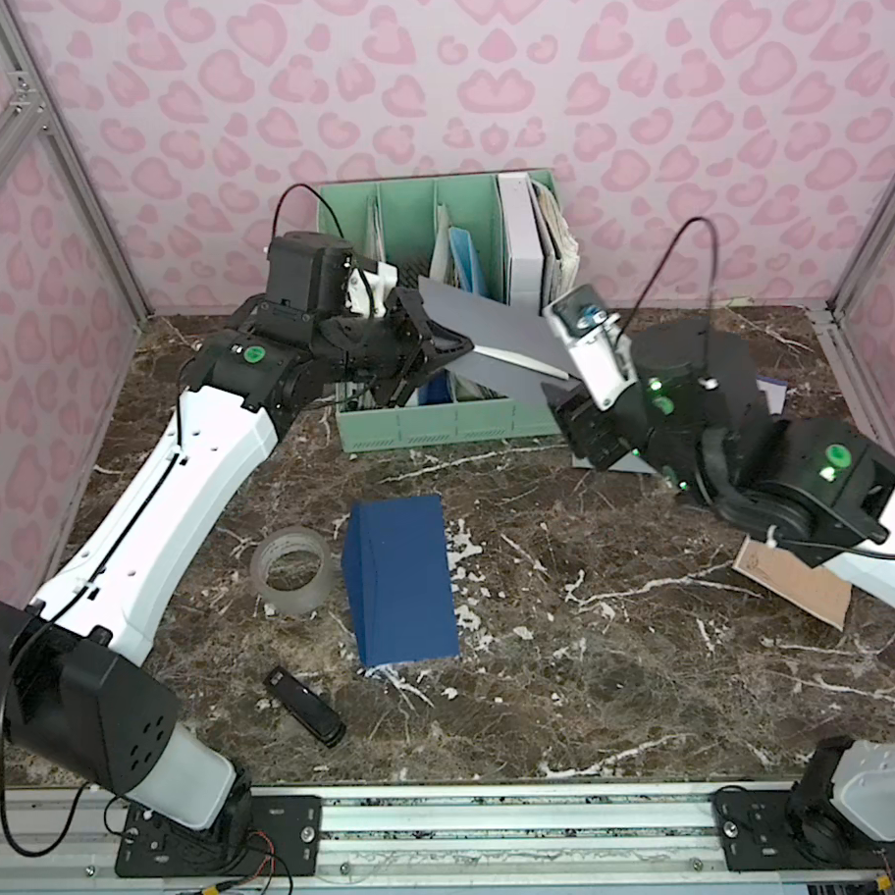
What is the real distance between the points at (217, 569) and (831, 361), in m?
0.977
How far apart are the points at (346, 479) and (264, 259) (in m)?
0.404
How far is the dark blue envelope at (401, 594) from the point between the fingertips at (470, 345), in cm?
36.4
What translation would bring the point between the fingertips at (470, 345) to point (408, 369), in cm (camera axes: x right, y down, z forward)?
-5.8, 2.4, -6.6
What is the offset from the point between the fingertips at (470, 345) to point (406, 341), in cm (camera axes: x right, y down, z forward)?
-5.9, -0.2, -8.4
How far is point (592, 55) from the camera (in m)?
0.951
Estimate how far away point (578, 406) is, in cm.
57.6
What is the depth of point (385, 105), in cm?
100.6
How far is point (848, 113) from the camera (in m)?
1.008
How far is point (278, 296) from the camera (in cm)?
57.8
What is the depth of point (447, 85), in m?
0.983
